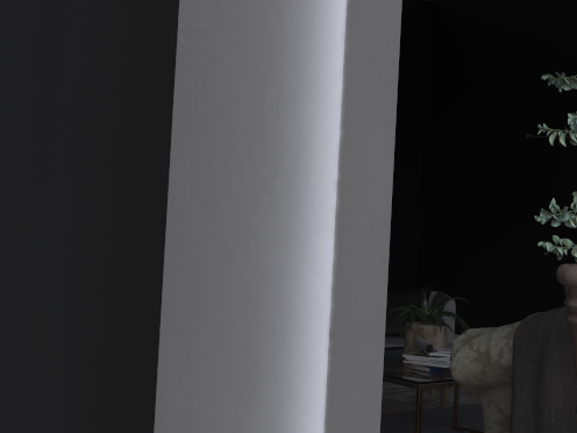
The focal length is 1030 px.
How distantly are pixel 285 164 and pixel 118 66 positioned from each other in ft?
0.75

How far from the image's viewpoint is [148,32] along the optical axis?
1.07m

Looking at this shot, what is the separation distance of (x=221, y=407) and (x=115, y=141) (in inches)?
11.2

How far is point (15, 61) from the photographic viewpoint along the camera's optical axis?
987 mm

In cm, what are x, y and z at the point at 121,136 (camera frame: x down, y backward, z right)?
(-8, -106, -17)

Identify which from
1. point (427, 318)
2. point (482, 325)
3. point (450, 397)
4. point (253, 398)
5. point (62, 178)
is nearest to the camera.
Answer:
point (253, 398)

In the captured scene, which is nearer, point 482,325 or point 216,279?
point 216,279

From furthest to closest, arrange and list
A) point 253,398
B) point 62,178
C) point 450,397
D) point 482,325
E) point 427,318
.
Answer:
point 482,325
point 450,397
point 427,318
point 62,178
point 253,398

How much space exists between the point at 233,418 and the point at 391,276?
885 centimetres

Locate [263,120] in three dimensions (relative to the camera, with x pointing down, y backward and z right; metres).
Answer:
(-0.09, -0.96, -0.02)

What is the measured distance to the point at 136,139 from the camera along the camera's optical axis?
107cm

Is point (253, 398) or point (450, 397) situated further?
point (450, 397)

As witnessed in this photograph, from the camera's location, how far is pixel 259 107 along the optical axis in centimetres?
97

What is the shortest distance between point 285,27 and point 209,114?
0.14 metres

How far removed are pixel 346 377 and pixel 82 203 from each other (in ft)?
1.11

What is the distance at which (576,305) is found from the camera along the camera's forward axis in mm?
1897

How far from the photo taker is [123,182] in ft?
3.48

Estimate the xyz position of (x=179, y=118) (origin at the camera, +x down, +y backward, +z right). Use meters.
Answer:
(-0.10, -1.08, -0.11)

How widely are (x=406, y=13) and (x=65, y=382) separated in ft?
29.9

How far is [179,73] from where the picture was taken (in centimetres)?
109

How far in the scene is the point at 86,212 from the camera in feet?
3.40

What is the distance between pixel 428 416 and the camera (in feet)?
23.4

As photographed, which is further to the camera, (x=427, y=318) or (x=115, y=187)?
(x=427, y=318)
